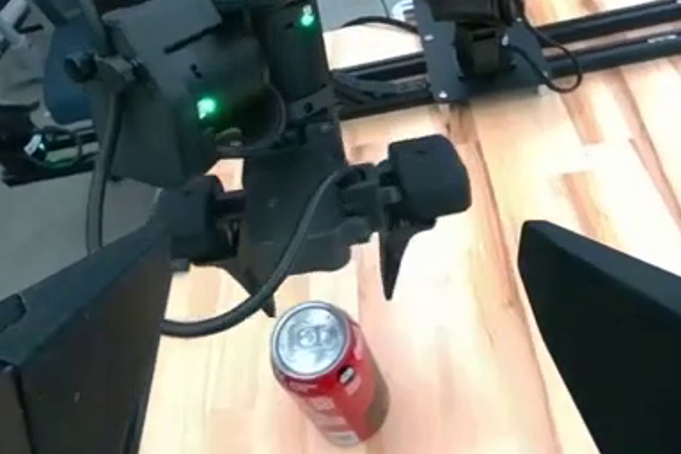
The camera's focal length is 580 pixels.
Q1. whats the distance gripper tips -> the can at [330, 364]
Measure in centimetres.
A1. approx. 27.9 centimetres

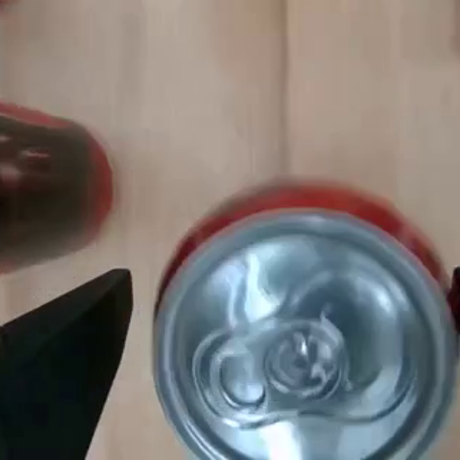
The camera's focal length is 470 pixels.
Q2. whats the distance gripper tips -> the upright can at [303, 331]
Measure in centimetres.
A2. approx. 2.4 centimetres

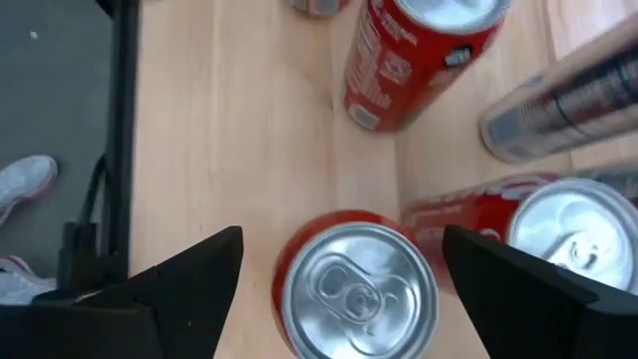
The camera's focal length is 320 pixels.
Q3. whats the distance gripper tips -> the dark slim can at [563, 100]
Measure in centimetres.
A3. approx. 15.1 centimetres

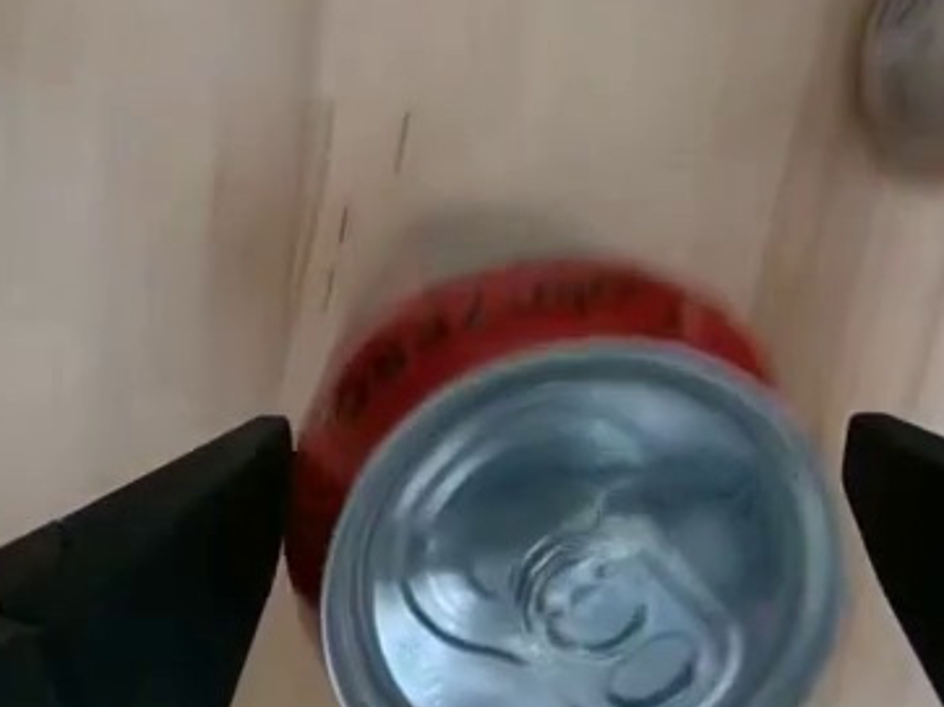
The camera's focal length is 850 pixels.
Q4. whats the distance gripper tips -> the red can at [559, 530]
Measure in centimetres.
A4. approx. 2.5 centimetres

